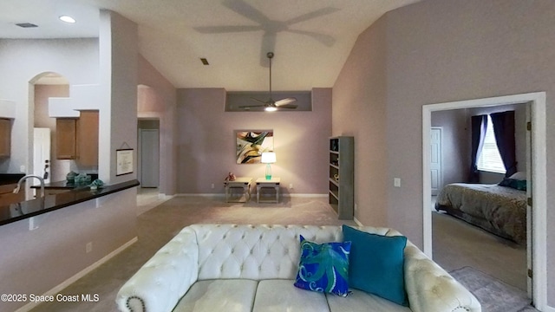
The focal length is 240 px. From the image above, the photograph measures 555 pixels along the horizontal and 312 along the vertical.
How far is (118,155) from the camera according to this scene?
11.8 feet

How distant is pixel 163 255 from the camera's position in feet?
5.54

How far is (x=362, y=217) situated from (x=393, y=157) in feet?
4.94

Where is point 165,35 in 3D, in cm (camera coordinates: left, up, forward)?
(212, 227, 453)

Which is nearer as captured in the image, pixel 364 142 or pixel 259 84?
pixel 364 142

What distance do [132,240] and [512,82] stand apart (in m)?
5.36

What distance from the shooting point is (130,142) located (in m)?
3.88

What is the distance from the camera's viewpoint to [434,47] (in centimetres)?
307

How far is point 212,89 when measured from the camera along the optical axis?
23.7 feet

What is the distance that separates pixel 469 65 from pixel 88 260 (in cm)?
514

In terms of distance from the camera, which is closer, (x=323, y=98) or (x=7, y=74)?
(x=7, y=74)

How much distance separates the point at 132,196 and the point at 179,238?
2472 millimetres

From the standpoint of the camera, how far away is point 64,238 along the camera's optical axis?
2.65 meters

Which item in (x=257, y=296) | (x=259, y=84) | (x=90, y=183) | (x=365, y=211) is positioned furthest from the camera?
(x=259, y=84)

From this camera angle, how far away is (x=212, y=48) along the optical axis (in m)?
5.02

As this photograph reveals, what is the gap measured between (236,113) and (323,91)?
272 centimetres

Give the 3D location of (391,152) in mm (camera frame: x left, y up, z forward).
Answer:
(-1629, 56, 3428)

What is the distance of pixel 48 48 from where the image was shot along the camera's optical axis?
4082 mm

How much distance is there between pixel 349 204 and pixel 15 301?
15.8ft

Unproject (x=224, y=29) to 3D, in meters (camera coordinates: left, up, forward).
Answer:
(0.95, 2.26, 4.29)

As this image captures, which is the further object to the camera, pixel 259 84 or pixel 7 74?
pixel 259 84

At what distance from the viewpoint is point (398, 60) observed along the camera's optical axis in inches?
132

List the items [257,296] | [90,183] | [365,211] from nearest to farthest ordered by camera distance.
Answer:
[257,296] → [90,183] → [365,211]
